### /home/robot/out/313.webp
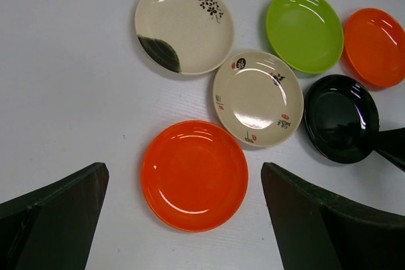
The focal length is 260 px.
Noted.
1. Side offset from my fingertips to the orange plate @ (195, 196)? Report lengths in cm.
0.8 cm right
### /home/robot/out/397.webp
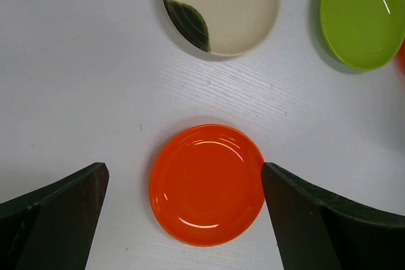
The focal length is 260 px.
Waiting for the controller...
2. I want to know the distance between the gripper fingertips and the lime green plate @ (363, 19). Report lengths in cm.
37.9 cm
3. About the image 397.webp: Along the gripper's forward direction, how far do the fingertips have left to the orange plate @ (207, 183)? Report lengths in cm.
7.9 cm
